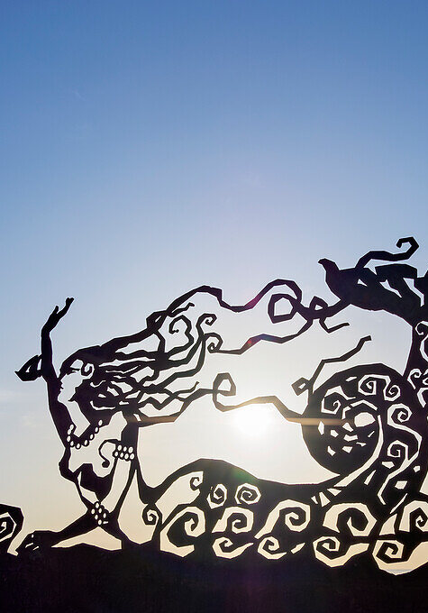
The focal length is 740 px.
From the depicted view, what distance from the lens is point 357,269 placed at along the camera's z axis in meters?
6.21

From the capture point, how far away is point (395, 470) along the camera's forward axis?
18.0 feet

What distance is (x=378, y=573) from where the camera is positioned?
533 cm

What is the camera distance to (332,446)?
5735 millimetres

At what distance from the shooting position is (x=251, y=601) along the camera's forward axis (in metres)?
5.68

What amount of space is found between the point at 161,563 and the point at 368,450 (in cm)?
201

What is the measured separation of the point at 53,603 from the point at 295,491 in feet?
8.27

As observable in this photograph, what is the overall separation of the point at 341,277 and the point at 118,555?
3064 mm

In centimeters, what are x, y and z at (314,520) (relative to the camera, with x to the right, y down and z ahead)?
(77, 164, 560)

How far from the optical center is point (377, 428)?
18.4 ft

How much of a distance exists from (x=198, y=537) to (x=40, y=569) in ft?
5.41

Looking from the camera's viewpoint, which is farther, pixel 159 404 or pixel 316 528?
pixel 159 404

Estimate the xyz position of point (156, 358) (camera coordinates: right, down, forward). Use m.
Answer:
(-0.53, 0.48, 6.89)

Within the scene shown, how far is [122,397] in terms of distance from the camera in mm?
6948

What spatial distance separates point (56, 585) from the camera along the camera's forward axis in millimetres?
6607

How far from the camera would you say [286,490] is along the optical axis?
5.76 meters

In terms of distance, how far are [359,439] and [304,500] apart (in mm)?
636

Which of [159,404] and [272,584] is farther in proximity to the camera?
[159,404]

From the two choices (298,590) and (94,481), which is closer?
(298,590)

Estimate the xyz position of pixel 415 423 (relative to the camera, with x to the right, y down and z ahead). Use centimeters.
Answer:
(153, 89, 552)

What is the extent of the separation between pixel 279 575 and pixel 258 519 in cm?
45
